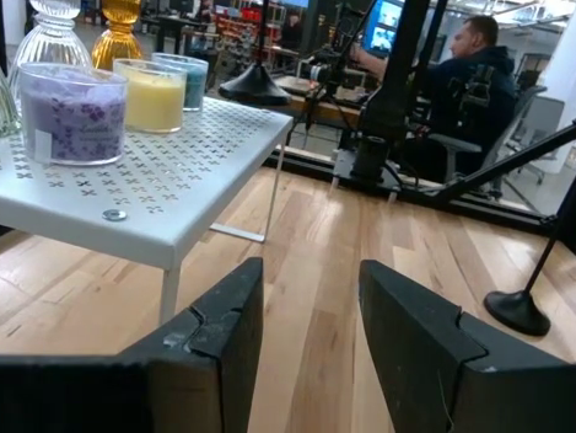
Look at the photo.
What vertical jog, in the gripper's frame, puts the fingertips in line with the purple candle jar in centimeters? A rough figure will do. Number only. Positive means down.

-4

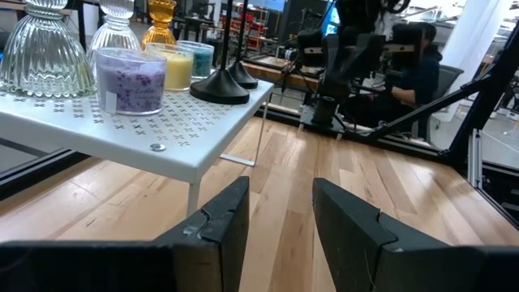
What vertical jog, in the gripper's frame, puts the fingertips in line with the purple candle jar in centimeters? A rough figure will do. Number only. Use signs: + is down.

-4

